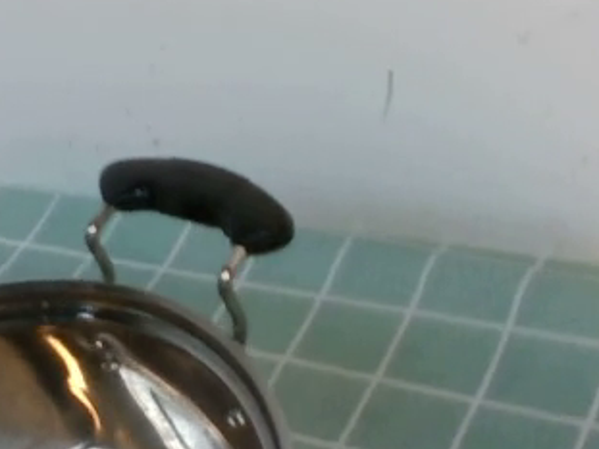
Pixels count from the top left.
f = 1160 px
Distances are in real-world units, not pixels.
Question: What's the spatial distance between point (513, 205) and point (74, 421)? A rough figure will do.
Answer: 22 cm

Question: Camera distance of point (216, 413)? A rough figure will do.
Answer: 39 cm

Question: I want to know how far point (243, 370) is from the camera. A rough figure will do.
Answer: 36 cm

Question: How far is point (216, 413) to point (243, 370)? A rough figure will do.
Answer: 4 cm

Question: Point (470, 184) or point (208, 419): which one is nearer the camera?
Answer: point (208, 419)

Question: Camera-to-point (74, 421) range? A rough figure will do.
Answer: 44 cm

